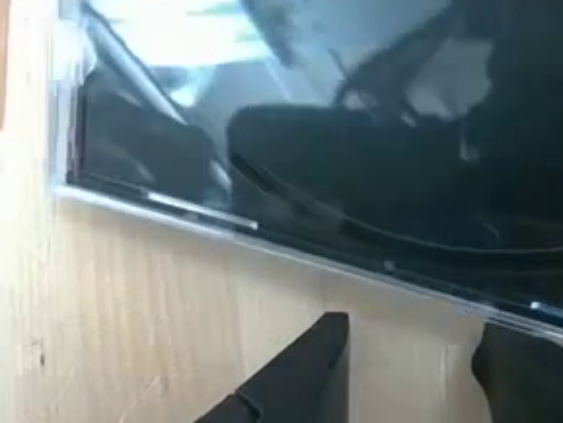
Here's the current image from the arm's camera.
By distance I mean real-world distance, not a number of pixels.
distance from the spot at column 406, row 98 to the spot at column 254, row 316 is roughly 47 mm
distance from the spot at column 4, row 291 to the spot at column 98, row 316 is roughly 18 mm
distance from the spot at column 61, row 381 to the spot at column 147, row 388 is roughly 15 mm
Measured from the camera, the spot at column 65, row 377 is 115 mm away.
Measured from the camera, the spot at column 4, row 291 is 121 mm away.
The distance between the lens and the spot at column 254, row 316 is 115 mm.
